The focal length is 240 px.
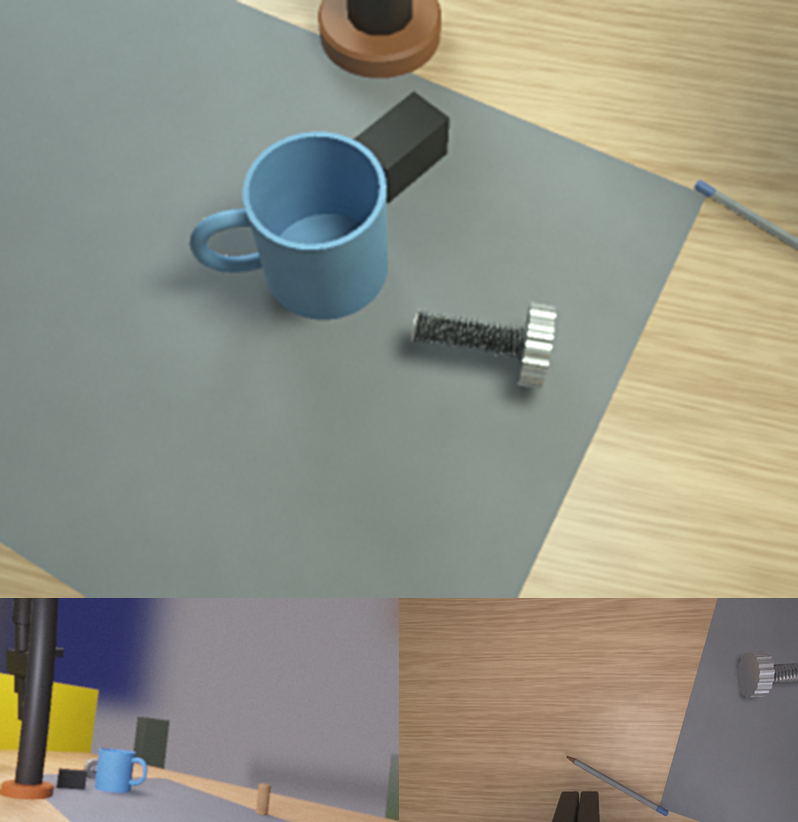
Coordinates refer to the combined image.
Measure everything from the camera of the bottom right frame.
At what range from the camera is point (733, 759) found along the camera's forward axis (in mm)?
270

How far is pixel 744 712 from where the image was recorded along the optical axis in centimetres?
27.4

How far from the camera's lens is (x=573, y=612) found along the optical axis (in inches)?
12.28

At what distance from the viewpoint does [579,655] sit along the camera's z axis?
0.304 meters

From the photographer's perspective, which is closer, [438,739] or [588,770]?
[588,770]

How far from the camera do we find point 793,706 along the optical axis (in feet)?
0.884

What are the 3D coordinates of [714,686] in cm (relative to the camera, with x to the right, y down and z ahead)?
(13.4, -2.7, 28.1)

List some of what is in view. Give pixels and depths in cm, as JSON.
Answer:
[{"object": "bolt", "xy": [762, 674], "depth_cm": 23.3}, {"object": "pencil", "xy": [619, 786], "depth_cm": 27.3}]

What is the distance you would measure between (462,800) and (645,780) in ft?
0.732

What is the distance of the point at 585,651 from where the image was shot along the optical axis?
30.4cm

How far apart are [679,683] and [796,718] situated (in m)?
0.130

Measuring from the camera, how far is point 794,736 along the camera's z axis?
26.6 cm

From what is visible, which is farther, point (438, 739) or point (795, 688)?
point (438, 739)

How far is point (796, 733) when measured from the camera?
10.47 inches

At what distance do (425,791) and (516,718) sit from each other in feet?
0.481

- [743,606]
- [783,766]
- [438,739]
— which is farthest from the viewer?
[438,739]

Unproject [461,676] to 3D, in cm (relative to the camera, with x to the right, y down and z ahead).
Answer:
(-17.9, -4.4, 31.8)

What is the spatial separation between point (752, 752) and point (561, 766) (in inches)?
8.45
